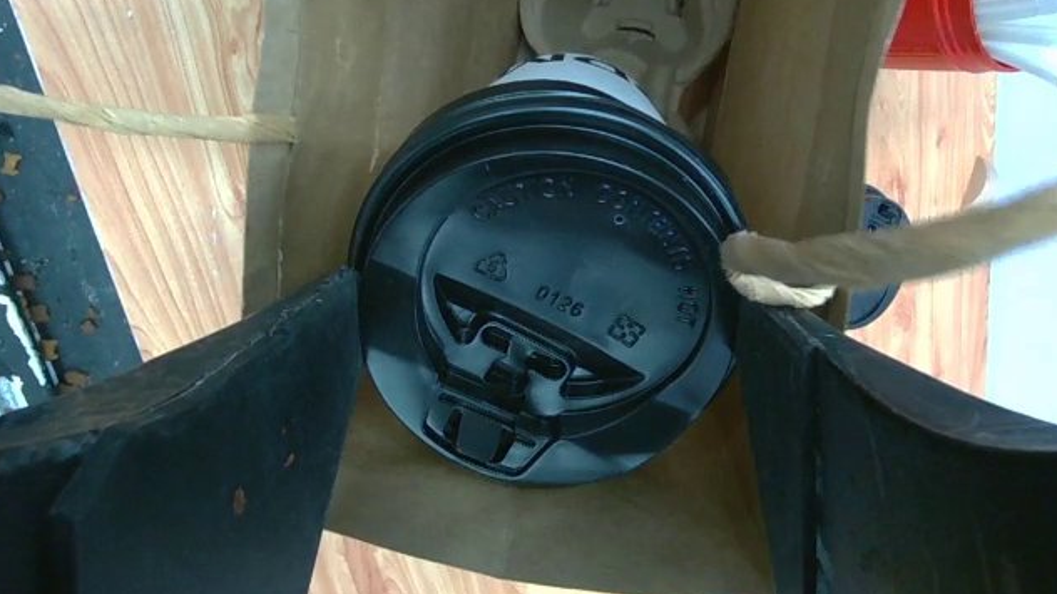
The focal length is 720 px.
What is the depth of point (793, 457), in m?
0.103
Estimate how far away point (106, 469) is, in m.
0.067
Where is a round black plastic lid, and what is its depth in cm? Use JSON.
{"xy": [546, 220], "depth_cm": 13.6}
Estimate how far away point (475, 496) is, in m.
0.155
